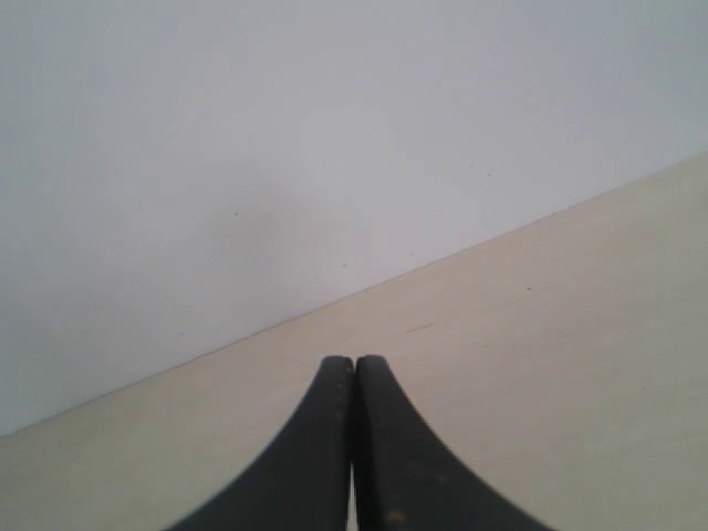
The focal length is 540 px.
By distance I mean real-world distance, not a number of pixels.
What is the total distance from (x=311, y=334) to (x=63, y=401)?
1.355 feet

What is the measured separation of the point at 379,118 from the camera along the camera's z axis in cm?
62.0

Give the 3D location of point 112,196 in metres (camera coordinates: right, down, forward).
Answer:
(-0.292, -0.058, 0.669)

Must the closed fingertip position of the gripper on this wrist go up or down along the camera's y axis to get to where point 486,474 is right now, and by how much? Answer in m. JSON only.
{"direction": "down", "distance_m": 0.126}

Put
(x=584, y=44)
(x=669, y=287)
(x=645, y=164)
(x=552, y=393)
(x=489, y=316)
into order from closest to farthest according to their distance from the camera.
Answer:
(x=552, y=393)
(x=669, y=287)
(x=489, y=316)
(x=584, y=44)
(x=645, y=164)

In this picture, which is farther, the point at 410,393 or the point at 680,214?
the point at 680,214

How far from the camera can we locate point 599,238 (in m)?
0.58

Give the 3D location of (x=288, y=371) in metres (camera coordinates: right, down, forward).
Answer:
(-0.071, 0.141, 0.607)

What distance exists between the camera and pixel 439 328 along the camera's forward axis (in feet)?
1.83

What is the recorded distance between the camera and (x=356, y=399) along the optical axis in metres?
0.10

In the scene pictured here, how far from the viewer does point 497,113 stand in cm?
61.5

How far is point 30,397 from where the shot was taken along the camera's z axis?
800mm

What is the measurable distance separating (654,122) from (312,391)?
0.64 m

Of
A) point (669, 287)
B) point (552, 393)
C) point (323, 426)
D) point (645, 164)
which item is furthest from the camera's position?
point (645, 164)

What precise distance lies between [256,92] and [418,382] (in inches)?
14.13

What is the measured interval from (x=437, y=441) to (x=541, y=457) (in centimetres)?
33.0

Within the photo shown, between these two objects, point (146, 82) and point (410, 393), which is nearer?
point (410, 393)

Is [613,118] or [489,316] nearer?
[489,316]

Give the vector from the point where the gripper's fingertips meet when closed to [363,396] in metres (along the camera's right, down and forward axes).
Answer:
(0.003, -0.005, -0.023)

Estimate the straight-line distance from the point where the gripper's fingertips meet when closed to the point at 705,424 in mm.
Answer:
322

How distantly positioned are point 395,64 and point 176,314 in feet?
1.41

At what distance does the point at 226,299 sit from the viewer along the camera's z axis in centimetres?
72.4

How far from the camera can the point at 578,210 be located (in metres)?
0.65

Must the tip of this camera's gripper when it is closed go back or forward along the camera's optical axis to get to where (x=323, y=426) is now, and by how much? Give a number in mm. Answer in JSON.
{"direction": "back", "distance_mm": 34}

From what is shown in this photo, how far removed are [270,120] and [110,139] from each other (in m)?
0.19

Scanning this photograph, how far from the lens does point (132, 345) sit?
758 mm

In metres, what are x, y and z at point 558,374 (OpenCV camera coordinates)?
(0.162, 0.102, 0.431)
